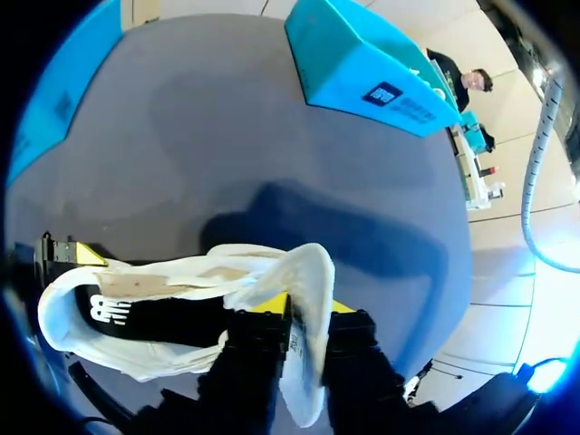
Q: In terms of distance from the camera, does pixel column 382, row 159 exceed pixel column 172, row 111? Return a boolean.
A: True
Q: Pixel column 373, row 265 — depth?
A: ~10.8 inches
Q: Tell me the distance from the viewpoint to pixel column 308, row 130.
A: ~9.8 inches
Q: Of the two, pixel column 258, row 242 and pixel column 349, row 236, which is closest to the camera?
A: Pixel column 258, row 242
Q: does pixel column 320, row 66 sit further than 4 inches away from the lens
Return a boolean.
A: True
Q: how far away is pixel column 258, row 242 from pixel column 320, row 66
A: ~10.0 inches
